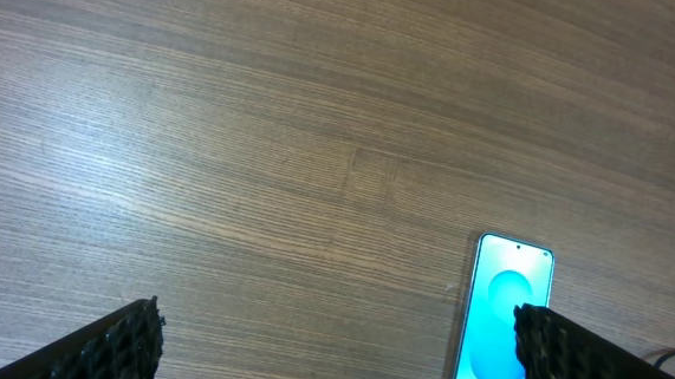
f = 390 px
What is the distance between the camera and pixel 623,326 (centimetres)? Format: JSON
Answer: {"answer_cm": 33.5}
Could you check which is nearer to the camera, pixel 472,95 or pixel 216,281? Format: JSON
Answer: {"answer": "pixel 216,281"}
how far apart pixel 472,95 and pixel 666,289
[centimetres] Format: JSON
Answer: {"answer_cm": 25.9}
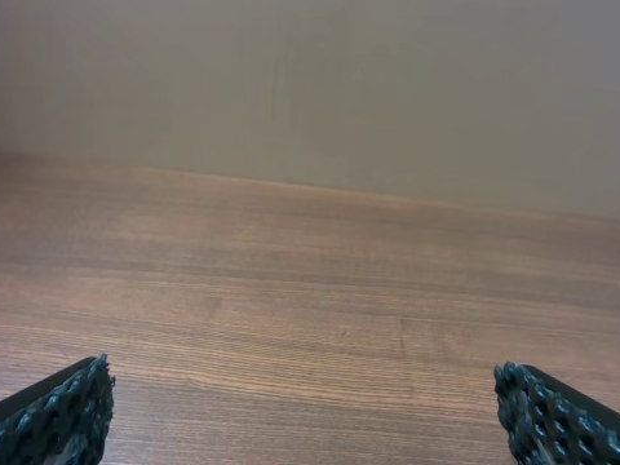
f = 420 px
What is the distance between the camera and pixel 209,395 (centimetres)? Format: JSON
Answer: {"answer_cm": 29.4}
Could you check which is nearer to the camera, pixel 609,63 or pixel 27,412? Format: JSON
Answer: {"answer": "pixel 27,412"}
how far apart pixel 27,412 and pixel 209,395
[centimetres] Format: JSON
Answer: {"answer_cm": 24.1}
